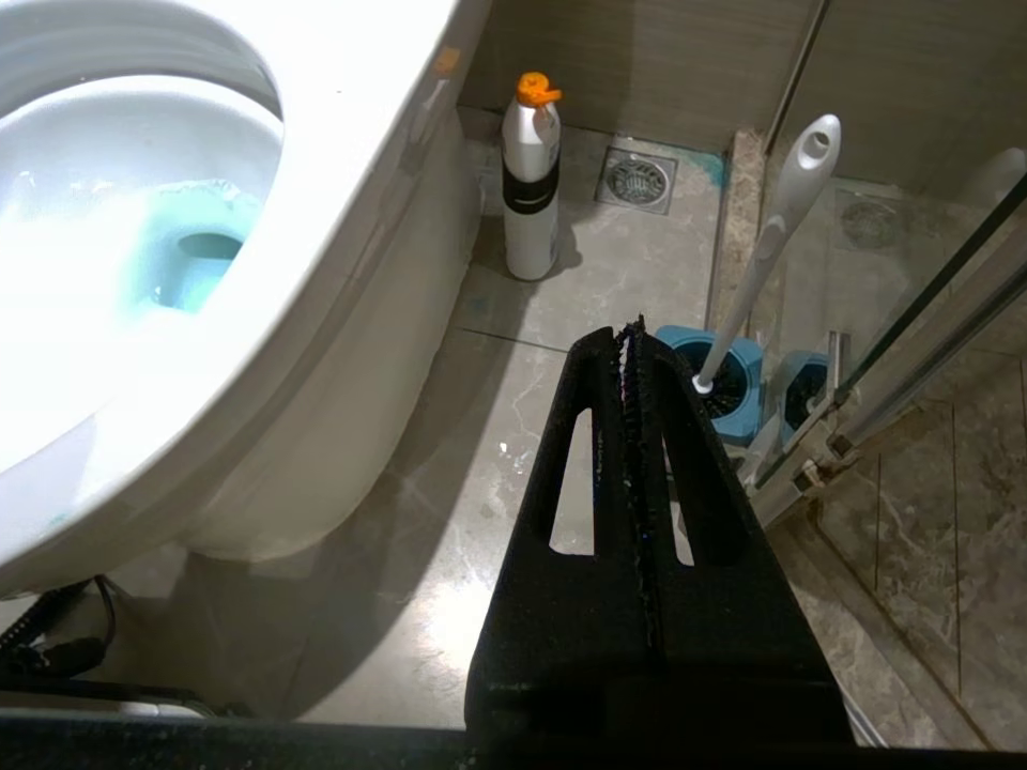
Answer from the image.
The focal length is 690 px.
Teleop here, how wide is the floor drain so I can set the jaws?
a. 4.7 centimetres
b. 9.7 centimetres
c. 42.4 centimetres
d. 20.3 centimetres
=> b.
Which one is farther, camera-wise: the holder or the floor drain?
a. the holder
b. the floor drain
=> b.
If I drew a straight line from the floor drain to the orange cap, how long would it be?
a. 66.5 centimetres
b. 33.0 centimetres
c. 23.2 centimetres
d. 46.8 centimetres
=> b.
